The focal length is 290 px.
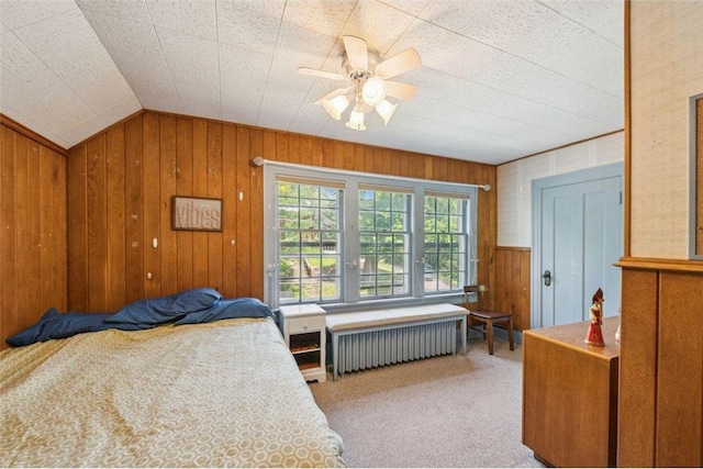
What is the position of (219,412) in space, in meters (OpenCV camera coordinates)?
(-0.53, 0.71, 1.17)

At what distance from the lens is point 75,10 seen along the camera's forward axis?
1432 millimetres

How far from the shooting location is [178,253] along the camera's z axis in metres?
2.78

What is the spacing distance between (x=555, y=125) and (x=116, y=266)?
437 cm

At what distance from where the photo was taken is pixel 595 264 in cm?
325

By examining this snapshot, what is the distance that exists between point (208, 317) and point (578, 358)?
8.38 feet

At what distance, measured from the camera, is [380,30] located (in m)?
1.58

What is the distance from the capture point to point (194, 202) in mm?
2818

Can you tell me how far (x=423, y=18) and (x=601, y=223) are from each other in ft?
10.1

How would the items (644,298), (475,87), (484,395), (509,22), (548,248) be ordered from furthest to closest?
(548,248)
(484,395)
(475,87)
(509,22)
(644,298)

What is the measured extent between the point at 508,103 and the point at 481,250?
2.39 m

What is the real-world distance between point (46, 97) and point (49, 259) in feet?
4.02

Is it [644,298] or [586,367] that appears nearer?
[644,298]

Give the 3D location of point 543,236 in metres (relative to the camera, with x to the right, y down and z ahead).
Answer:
(2.47, 0.03, 3.76)

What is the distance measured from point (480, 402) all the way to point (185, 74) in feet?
11.3

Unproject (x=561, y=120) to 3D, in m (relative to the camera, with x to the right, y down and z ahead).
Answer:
(2.02, -1.10, 2.80)

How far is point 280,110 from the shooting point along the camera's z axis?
8.64 feet

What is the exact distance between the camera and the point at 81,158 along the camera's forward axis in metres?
2.51

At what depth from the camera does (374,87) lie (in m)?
1.63

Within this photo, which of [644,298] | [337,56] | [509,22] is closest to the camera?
[644,298]

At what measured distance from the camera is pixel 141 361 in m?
1.68

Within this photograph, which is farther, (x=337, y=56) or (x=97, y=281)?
(x=97, y=281)

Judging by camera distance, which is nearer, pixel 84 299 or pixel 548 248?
pixel 84 299
